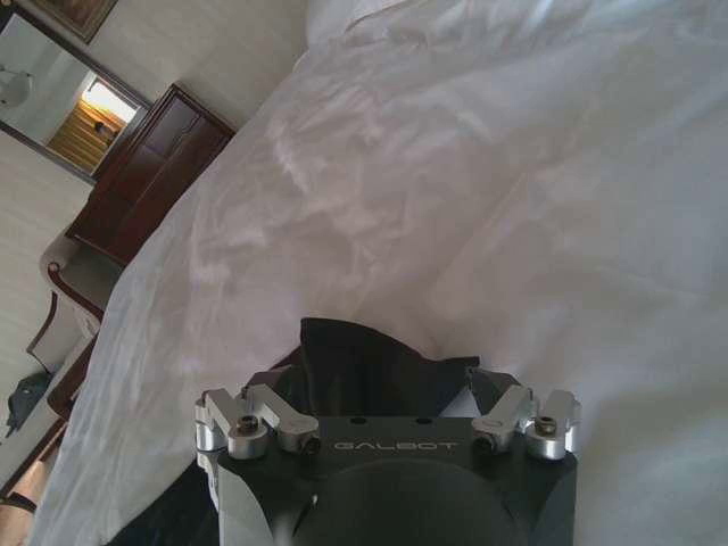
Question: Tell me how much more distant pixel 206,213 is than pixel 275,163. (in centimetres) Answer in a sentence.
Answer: My estimate is 20.1 cm.

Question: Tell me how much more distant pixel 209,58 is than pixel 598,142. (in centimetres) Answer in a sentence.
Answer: My estimate is 263.4 cm.

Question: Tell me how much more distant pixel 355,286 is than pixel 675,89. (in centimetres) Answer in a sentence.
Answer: My estimate is 16.3 cm.

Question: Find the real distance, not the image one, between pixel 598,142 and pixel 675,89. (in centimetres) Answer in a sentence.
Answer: The distance is about 4.3 cm.

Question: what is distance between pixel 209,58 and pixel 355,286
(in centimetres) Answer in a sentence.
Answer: My estimate is 303.5 cm.

